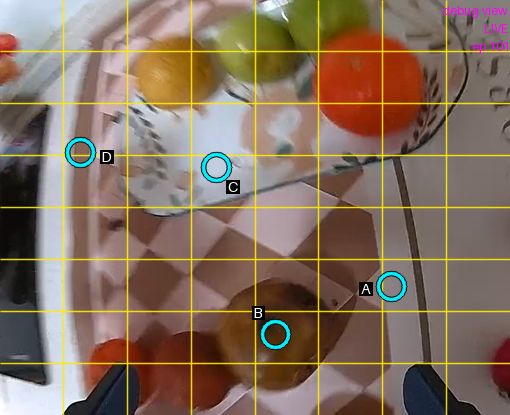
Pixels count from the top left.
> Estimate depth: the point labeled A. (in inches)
It's about 7.5 in away.
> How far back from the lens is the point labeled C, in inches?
Approximately 10.2 in.
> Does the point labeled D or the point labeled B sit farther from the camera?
The point labeled D is deeper.
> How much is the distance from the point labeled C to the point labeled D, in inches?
~8.5 in
